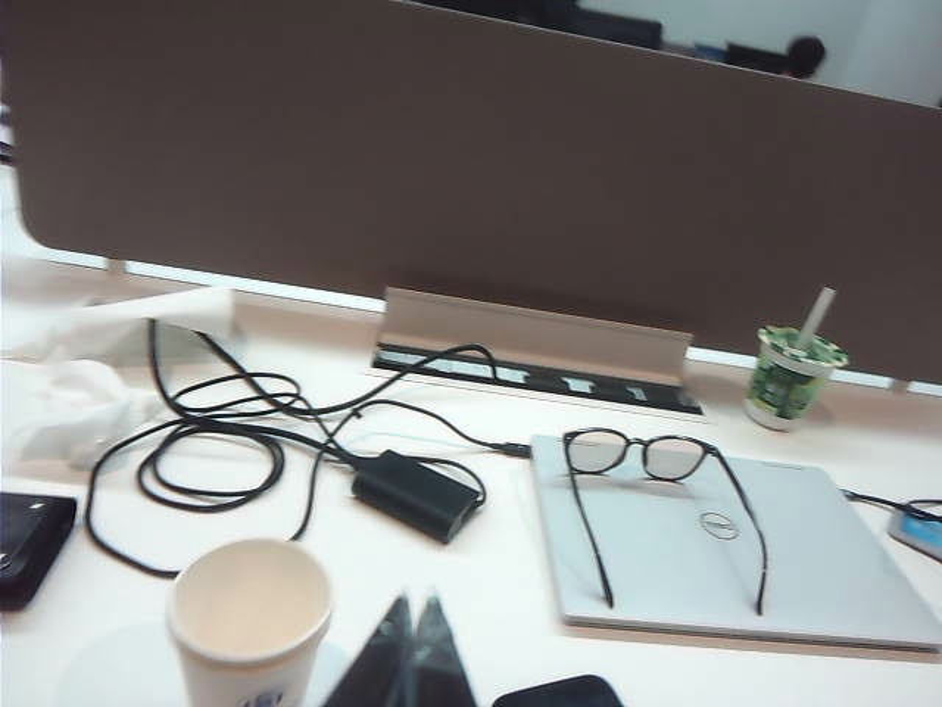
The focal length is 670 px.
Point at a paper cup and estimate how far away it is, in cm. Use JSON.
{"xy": [249, 619], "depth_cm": 34.6}
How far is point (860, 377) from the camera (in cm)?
91.6
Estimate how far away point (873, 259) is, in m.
0.79
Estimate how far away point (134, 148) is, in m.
0.72
